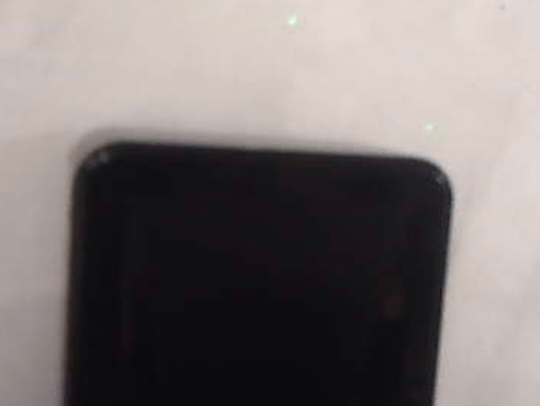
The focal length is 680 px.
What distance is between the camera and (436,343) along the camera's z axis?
12.0 centimetres

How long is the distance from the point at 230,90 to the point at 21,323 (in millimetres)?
49

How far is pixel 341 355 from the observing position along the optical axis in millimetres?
116

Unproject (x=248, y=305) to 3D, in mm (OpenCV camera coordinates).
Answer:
(-3, 17, 112)

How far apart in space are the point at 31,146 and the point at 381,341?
6.5 centimetres

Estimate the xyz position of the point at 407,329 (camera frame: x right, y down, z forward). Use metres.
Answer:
(0.024, 0.022, 0.118)

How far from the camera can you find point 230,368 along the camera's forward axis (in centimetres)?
11.4

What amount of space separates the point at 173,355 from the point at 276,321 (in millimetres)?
18

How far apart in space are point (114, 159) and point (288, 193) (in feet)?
0.09

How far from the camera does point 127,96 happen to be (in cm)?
10.7

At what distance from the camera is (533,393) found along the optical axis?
128mm

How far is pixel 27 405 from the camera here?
0.357 ft

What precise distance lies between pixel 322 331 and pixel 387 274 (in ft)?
0.05

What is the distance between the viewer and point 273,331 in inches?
4.47

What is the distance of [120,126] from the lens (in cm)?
10.7

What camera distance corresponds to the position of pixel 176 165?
0.352 ft

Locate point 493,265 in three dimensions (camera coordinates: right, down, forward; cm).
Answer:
(4.1, 1.1, 12.3)
